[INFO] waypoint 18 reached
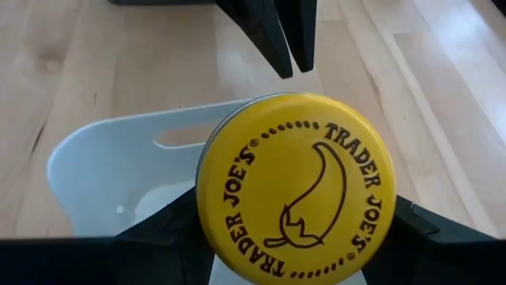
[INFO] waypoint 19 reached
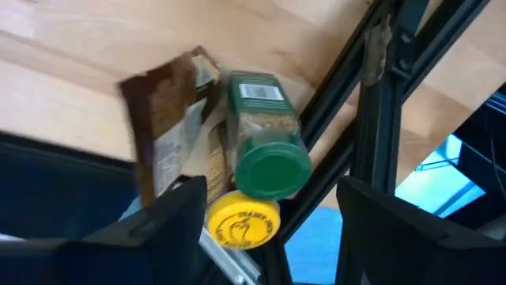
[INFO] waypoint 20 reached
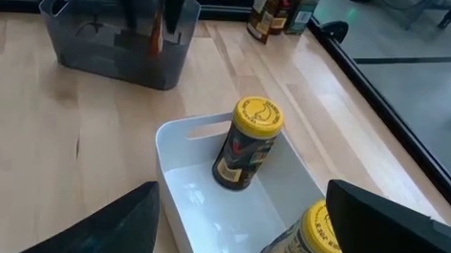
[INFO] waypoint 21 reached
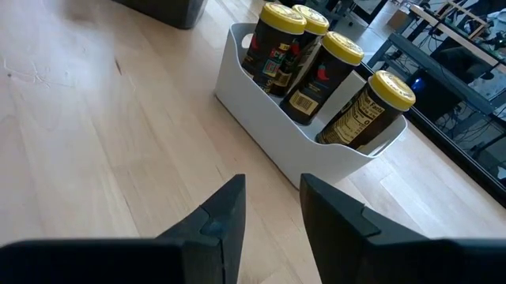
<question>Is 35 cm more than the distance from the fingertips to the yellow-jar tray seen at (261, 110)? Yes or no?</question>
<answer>yes</answer>
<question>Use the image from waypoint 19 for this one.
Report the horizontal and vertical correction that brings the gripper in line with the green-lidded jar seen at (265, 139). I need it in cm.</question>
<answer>0.3 cm left; 0.6 cm up</answer>
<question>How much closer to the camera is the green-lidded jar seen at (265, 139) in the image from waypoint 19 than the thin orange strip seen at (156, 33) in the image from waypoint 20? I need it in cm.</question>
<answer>26.4 cm</answer>
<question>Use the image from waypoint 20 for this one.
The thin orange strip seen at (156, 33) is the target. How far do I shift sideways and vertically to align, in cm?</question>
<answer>8.1 cm left; 4.8 cm up</answer>
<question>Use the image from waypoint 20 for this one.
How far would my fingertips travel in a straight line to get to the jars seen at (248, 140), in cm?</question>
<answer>19.8 cm</answer>
